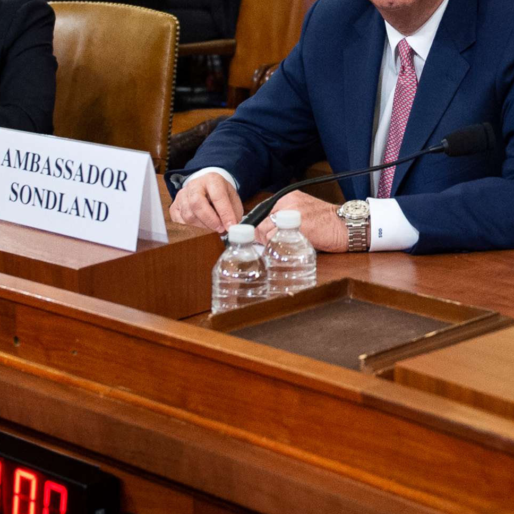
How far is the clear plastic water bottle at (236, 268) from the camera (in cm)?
147.1
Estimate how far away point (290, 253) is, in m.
1.596
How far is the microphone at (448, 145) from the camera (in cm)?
174.6
